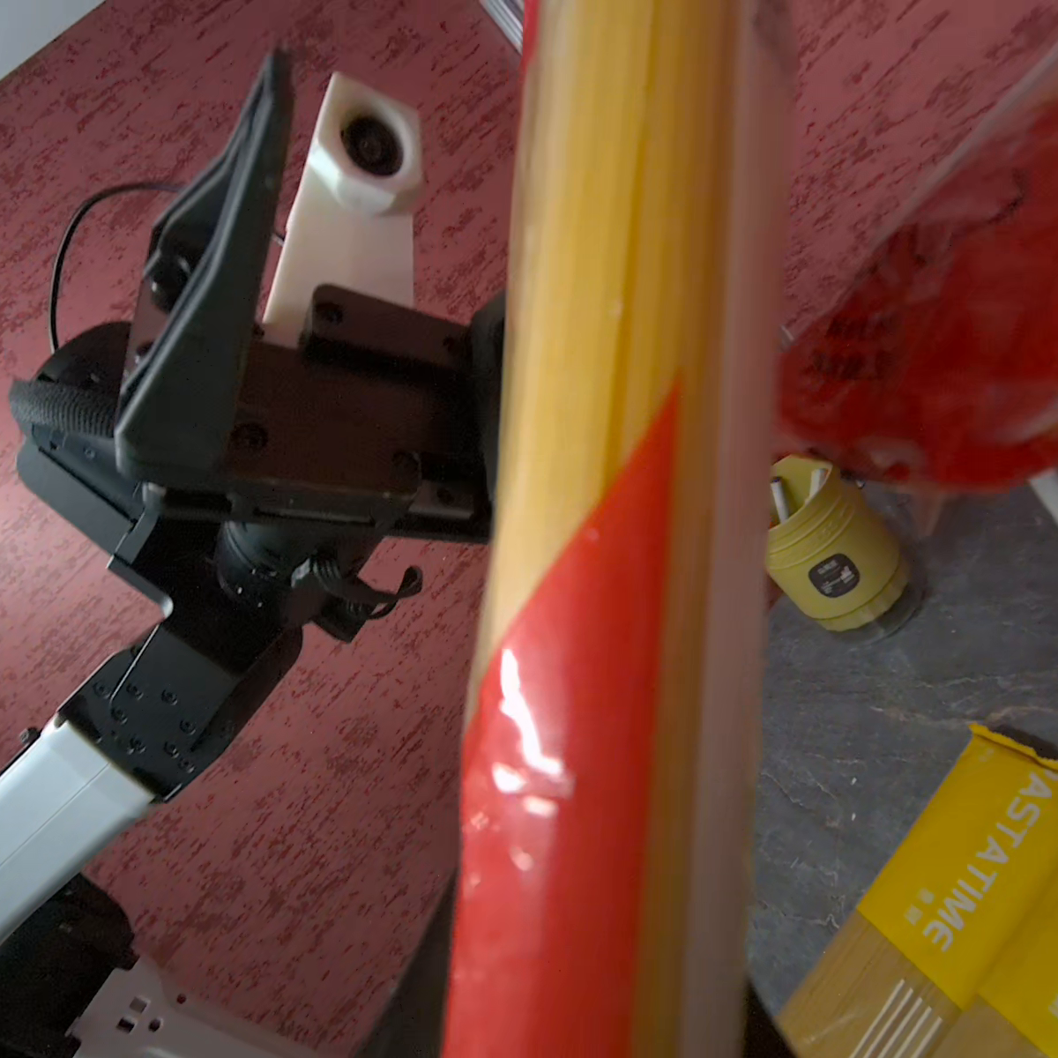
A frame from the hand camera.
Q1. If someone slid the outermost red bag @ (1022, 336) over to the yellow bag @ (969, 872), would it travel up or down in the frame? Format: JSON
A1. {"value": "down"}

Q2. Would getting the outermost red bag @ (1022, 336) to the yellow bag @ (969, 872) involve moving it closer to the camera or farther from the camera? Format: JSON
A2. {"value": "farther"}

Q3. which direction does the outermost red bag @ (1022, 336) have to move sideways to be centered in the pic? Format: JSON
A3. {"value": "left"}

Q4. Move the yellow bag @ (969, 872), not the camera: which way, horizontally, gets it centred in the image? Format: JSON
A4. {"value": "left"}

